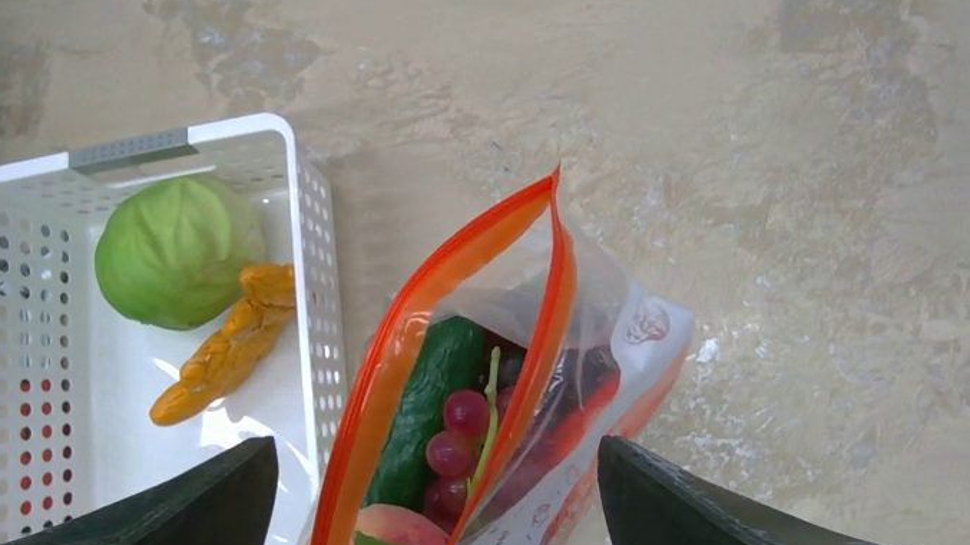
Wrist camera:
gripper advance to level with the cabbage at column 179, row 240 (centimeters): 19
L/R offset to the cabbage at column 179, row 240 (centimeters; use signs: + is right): -14
